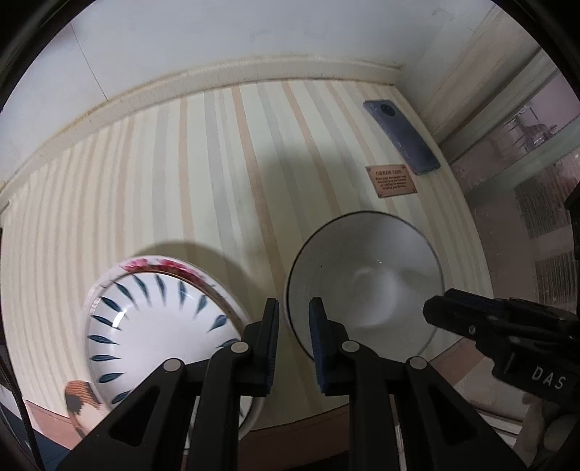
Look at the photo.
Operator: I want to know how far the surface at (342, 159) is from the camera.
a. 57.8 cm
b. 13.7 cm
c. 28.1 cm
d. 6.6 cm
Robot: c
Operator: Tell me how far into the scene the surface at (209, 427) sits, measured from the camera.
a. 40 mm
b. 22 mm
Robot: a
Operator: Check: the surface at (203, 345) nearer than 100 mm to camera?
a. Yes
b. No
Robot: b
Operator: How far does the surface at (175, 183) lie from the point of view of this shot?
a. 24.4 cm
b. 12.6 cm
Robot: a
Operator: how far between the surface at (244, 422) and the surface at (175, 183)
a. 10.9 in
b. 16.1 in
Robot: a
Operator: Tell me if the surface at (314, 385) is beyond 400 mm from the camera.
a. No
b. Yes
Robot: a
